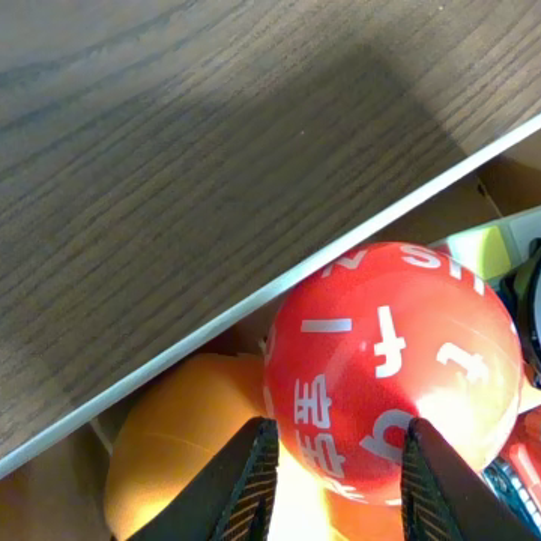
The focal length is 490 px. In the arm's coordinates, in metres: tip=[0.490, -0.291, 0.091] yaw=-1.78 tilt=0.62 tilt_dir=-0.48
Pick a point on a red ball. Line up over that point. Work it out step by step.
Red ball: pixel (394, 377)
Where the gripper would land: (321, 441)
Offset right in the picture ~ 0.013 m
Offset up in the picture ~ 0.013 m
Picture right, in the arm's axes = (cos(yaw), sin(yaw)) = (cos(-1.78), sin(-1.78)) = (-0.208, -0.978)
Picture up, in the arm's axes = (-sin(yaw), cos(yaw)) = (0.978, -0.208)
Move = offset right * picture right + offset up * picture up = 0.013 * (-0.208, -0.978) + 0.013 * (0.978, -0.208) = (0.010, -0.015) m
Target = tip + move = (0.490, -0.291) + (0.010, -0.015) = (0.500, -0.306) m
Length of the move = sqrt(0.010**2 + (-0.015)**2) = 0.018 m
Already lined up (within 0.02 m)? 0.018 < 0.02, so yes
